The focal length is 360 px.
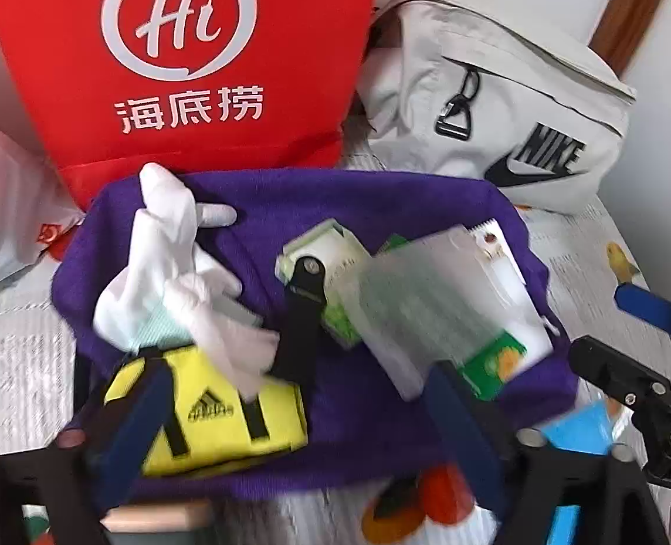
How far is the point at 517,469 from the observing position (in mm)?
65

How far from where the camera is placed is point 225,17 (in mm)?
150

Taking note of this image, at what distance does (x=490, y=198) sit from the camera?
11.71 inches

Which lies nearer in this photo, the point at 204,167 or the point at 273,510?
the point at 273,510

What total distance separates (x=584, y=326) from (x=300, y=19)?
355 millimetres

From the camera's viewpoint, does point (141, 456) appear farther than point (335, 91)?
No

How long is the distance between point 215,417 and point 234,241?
126 mm

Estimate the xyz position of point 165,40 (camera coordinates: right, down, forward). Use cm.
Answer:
(-9.0, -12.7, 15.0)

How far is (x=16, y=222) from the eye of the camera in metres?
0.185

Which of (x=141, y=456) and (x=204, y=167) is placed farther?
(x=204, y=167)

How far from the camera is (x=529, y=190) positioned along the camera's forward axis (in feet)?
1.039

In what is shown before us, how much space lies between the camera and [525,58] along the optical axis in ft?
0.780

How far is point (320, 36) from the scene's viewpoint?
0.178 meters

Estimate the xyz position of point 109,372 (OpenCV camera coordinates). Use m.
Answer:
(-0.130, 0.060, 0.174)

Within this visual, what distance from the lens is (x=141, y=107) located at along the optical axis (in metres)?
0.183

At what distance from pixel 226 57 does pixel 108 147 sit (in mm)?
106

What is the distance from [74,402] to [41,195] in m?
0.174

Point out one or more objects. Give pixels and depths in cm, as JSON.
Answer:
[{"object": "crumpled white glove", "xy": [166, 281], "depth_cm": 18.9}, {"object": "yellow pouch", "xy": [224, 415], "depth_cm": 18.0}, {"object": "red paper bag", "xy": [178, 23], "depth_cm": 14.4}, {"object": "black strap", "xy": [304, 323], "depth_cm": 20.4}]
